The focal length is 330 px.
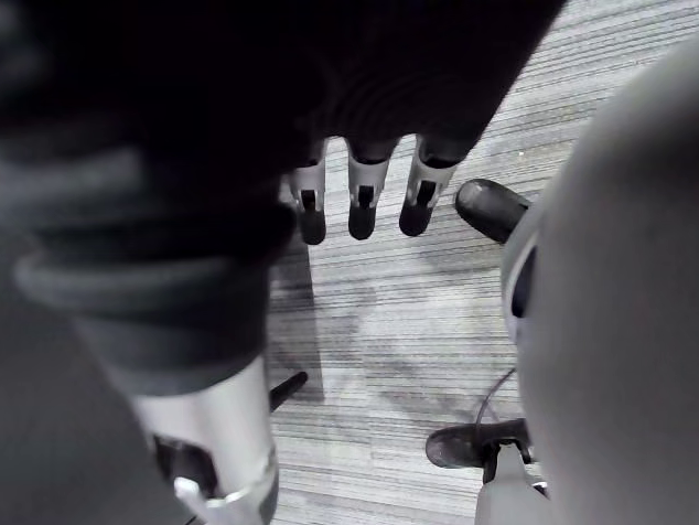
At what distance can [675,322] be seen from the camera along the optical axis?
0.110 m

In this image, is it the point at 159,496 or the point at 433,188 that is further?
the point at 159,496

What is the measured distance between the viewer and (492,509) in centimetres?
37.1

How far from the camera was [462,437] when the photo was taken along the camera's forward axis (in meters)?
0.547

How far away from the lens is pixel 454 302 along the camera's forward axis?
1.772ft

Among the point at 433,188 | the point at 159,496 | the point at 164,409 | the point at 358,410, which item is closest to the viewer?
the point at 164,409

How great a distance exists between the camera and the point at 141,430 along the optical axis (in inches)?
11.15

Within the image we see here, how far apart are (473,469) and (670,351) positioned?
563mm

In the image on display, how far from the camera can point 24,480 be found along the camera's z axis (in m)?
0.203

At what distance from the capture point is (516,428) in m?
0.524

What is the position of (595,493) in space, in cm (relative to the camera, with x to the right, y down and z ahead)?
(9.4, 8.9, 12.5)

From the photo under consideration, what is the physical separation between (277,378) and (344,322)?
0.195 metres

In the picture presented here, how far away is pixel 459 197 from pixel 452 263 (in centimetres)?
10.1

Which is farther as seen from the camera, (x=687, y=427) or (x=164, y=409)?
(x=687, y=427)

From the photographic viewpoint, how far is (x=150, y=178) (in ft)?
0.146

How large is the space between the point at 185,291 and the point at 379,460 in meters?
0.672

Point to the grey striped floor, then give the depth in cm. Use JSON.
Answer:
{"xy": [373, 329], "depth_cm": 58.9}

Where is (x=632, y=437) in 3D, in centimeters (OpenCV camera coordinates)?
(9.8, 6.1, 11.4)
